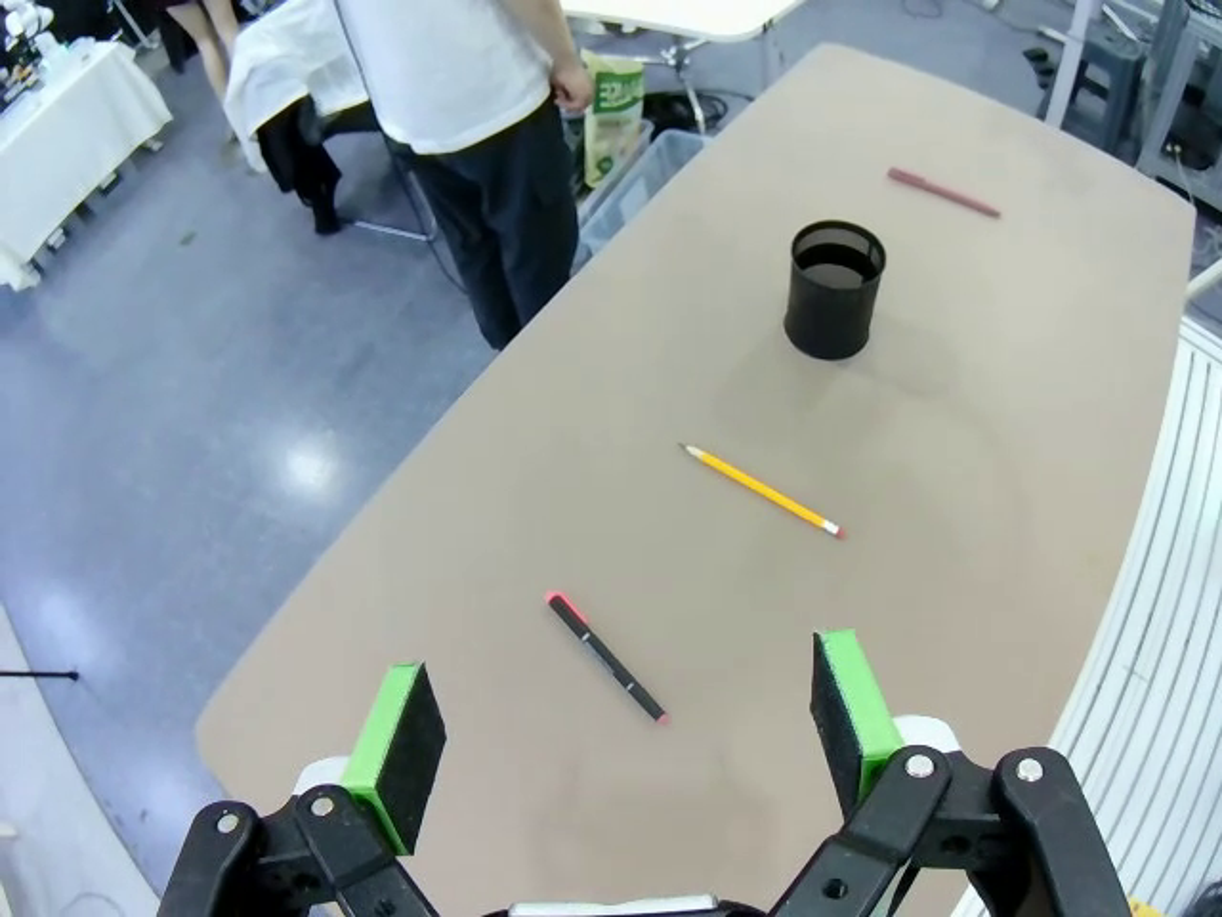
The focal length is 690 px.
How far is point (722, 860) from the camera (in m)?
0.441
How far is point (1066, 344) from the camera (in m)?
0.587
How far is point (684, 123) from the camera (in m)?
2.187
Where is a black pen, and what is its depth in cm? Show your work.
Pixel: (606, 656)
Endpoints: (550, 593), (663, 717)
Size in the image = sqrt((663 - 550)^2 + (717 - 593)^2) = 168 px
Physical size: about 13.2 cm
Distance from the camera = focal length * physical size / size in the image = 690 * 13.2 / 168 = 54.2 cm
